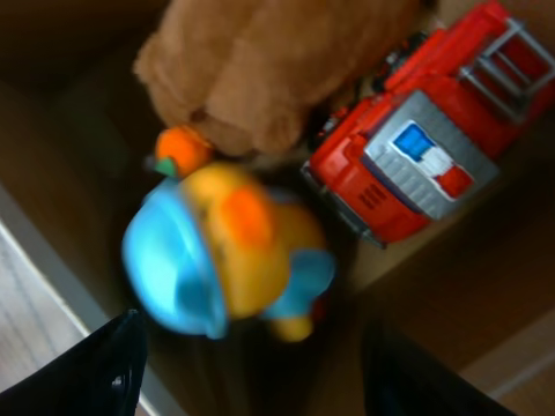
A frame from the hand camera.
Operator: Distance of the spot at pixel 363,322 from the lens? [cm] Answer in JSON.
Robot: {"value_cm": 18.2}
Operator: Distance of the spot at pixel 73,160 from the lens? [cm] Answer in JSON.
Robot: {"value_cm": 16.6}
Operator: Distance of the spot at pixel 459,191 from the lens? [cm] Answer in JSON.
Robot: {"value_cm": 12.4}
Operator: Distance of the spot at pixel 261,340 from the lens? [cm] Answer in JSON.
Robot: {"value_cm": 20.4}
